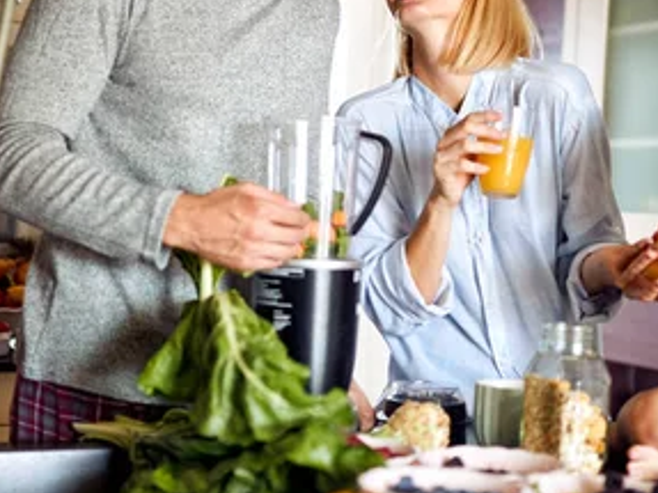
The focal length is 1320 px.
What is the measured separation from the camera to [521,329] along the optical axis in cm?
182

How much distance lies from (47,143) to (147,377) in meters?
0.32

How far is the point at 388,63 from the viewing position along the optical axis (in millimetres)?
3386

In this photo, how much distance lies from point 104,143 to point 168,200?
32 centimetres

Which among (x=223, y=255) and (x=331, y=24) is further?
(x=331, y=24)

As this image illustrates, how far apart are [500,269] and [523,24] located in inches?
13.6

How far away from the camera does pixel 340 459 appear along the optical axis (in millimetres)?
1083

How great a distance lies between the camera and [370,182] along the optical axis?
185 centimetres

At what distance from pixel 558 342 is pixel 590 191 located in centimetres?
55

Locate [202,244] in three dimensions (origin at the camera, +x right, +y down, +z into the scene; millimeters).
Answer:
(-120, -2, 1263)

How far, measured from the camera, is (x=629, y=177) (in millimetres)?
2942

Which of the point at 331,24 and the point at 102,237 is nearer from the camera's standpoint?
the point at 102,237

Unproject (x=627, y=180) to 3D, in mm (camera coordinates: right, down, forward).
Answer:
(664, -148, 2950)

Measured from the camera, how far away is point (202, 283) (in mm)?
1321

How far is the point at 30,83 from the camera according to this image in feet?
4.77

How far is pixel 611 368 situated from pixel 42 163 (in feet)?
6.87

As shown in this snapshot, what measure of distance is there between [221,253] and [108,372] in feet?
1.33

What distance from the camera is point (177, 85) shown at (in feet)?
5.13

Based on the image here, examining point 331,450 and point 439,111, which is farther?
point 439,111

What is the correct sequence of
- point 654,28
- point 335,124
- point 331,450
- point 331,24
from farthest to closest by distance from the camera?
point 654,28, point 331,24, point 335,124, point 331,450

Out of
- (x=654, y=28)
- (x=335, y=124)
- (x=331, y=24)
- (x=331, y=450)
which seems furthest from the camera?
(x=654, y=28)

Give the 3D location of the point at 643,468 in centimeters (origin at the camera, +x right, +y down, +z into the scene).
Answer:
(32, 23, 135)

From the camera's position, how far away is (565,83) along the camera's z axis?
185 centimetres
